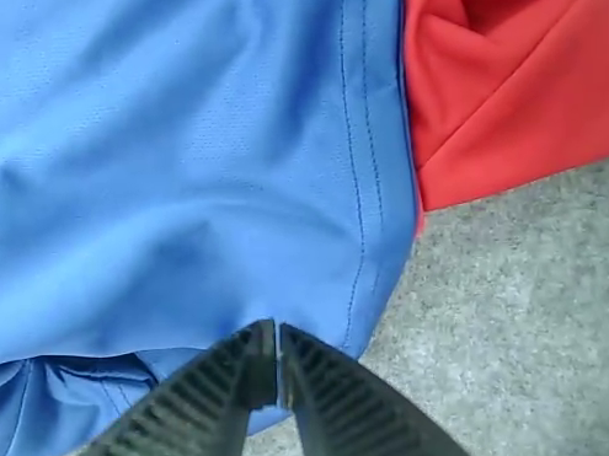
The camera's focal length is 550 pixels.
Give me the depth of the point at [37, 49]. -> The camera is 16.9 centimetres from the point at [37, 49].
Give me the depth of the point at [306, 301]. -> The camera is 19.7 centimetres from the point at [306, 301].
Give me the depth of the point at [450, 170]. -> The camera is 17.7 centimetres from the point at [450, 170].
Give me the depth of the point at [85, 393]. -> The camera is 20.2 centimetres from the point at [85, 393].
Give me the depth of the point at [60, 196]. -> The camera is 17.6 centimetres from the point at [60, 196].
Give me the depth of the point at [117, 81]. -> The camera is 17.3 centimetres from the point at [117, 81].
